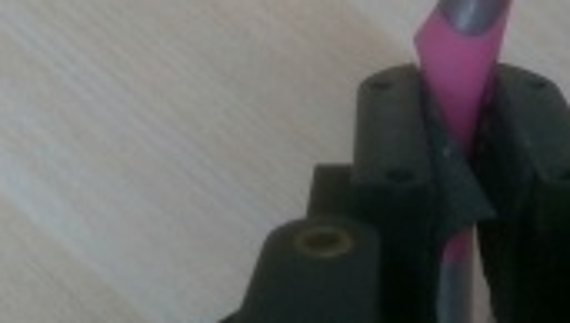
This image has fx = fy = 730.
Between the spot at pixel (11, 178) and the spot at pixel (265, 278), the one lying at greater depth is the spot at pixel (11, 178).
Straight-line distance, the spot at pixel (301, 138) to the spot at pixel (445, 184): 69mm.
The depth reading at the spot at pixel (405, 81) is 100mm.
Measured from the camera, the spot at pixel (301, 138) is 152mm away.
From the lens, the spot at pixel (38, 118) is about 167mm away.
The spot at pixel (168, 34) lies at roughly 156mm from the camera.
